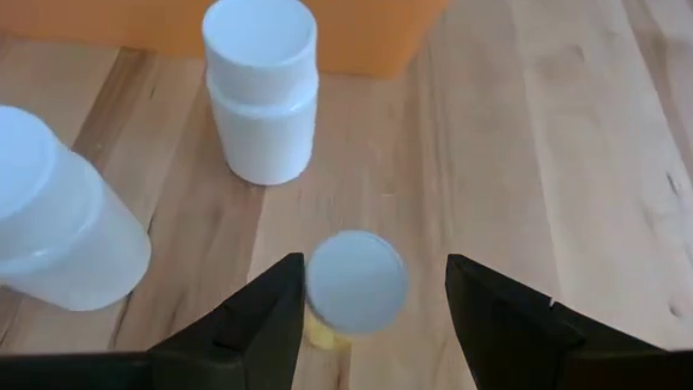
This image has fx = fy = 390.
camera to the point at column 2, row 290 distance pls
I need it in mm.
Approximately 141 mm.

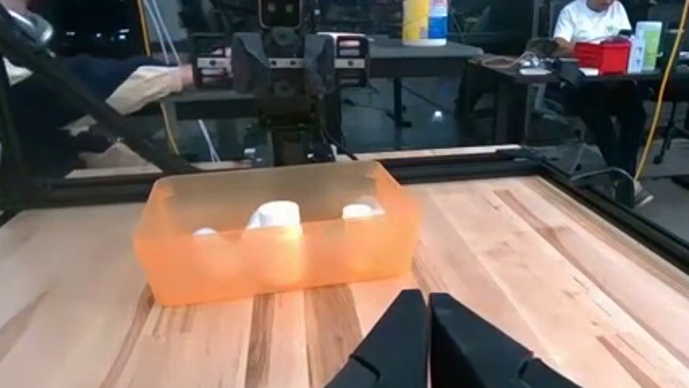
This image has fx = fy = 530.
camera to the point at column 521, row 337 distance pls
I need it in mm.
Approximately 398 mm.

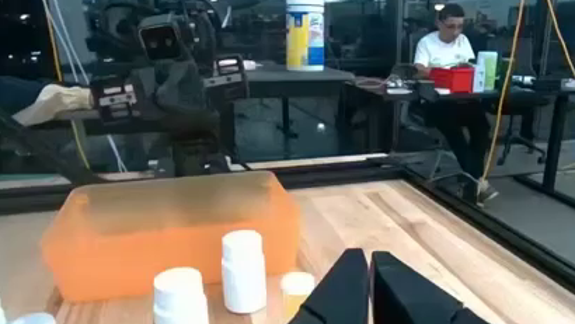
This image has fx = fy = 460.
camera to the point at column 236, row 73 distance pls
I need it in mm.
Approximately 568 mm.

